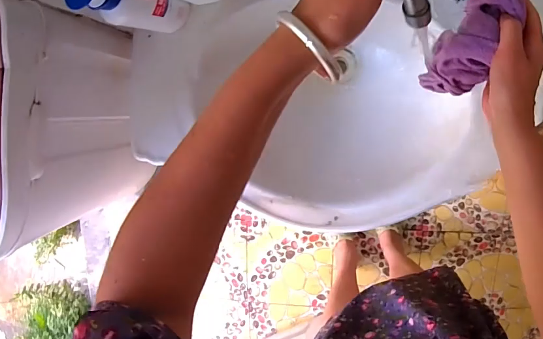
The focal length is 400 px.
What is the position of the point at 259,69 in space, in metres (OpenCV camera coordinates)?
(-0.010, -0.064, 0.255)

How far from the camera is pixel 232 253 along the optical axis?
1384mm

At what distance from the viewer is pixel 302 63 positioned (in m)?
0.256

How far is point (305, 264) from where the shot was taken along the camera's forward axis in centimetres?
136.3

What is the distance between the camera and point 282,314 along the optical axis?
1.403 meters

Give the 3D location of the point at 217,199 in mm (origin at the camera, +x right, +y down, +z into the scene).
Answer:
(-38, 20, 279)

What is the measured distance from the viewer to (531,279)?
0.313m

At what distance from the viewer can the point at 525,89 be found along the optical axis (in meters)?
0.308

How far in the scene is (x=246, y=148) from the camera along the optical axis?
275 millimetres

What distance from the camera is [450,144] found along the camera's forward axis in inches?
20.63

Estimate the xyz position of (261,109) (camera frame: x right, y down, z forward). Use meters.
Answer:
(-0.007, -0.039, 0.265)

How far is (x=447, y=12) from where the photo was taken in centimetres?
46.2
